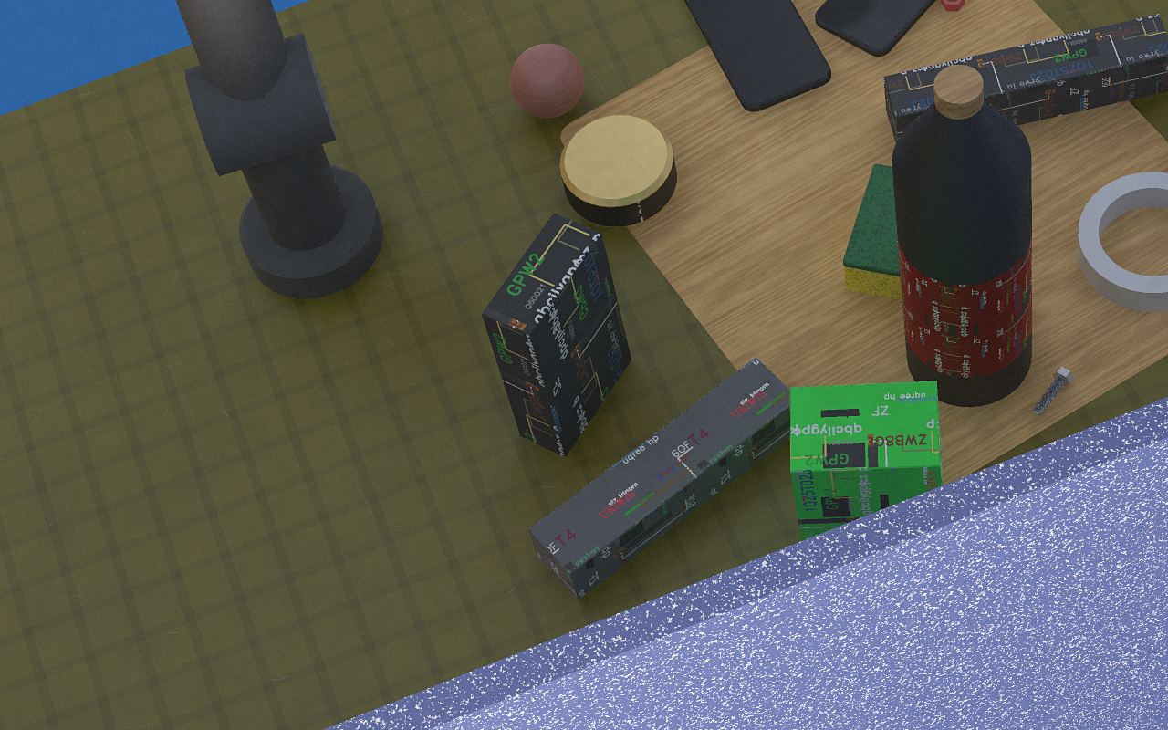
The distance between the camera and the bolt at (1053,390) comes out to 1.87 m.
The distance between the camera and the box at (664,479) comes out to 1.84 m.
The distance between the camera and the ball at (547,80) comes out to 2.02 m.
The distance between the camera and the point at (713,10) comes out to 2.09 m.
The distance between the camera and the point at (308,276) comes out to 1.98 m.
